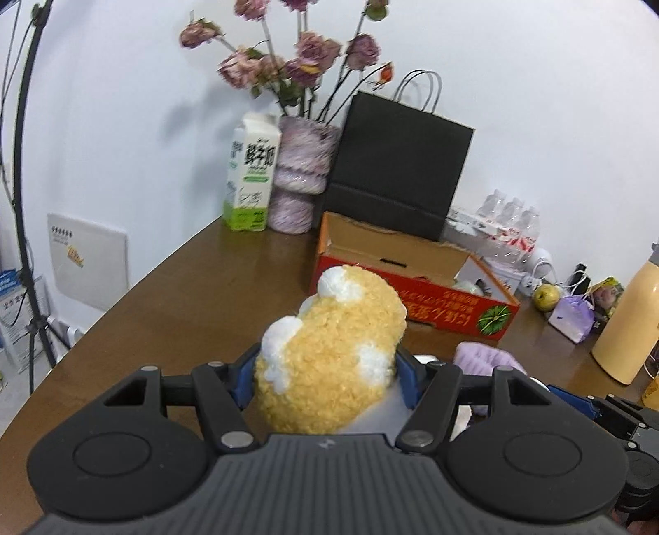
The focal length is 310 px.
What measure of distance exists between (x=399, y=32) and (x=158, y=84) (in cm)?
61.4

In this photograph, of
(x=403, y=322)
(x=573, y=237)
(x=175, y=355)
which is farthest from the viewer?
(x=573, y=237)

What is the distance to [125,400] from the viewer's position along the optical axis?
73mm

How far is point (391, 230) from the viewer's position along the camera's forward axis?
2.029 feet

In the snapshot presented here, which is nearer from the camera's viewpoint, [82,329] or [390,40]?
[390,40]

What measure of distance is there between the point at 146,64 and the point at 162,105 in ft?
0.476

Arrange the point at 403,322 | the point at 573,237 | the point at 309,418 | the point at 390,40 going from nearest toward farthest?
the point at 309,418 < the point at 403,322 < the point at 390,40 < the point at 573,237

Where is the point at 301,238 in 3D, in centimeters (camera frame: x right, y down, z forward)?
(-5.5, -7.3, 62.7)

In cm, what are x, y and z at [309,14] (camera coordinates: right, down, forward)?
(-4.3, -60.3, 52.3)

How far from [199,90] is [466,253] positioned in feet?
2.423

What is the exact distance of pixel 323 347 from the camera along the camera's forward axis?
0.390 feet

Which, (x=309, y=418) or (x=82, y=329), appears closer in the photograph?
(x=309, y=418)

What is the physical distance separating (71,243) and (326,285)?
43.68 inches

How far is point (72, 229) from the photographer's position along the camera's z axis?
76.9 centimetres

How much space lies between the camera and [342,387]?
0.110 m

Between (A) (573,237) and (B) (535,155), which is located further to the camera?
(A) (573,237)

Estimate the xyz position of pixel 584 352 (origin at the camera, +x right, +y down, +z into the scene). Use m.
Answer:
(0.559, 0.172, 0.480)

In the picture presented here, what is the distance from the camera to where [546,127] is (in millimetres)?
583

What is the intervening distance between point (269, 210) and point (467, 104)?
528 mm

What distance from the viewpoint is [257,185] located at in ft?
1.840

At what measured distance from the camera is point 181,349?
0.277 meters

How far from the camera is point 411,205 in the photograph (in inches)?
23.54

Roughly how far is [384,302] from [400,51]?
679 millimetres
